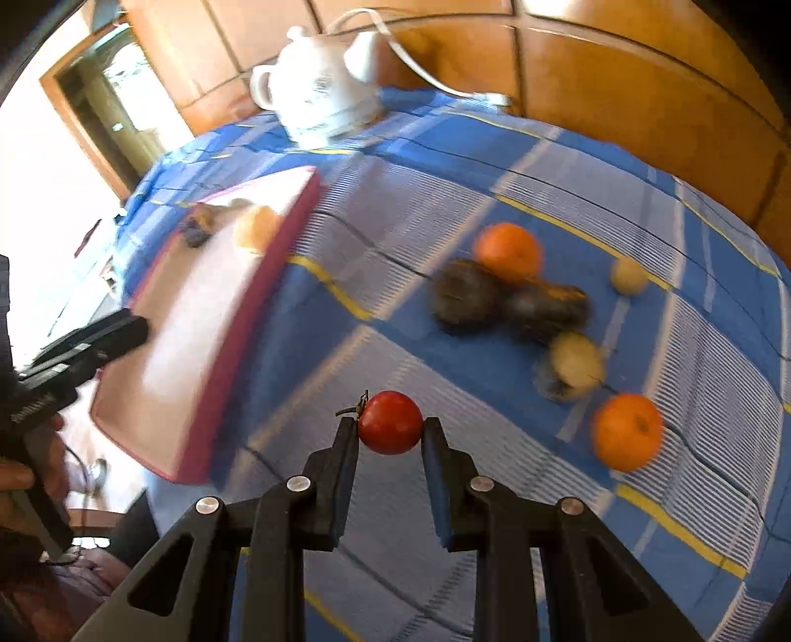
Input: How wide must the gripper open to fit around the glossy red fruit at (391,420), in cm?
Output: 2.5 cm
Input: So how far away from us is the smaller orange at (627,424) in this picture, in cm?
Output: 10.3 cm
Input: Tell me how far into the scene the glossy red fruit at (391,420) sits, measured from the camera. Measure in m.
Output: 0.112 m
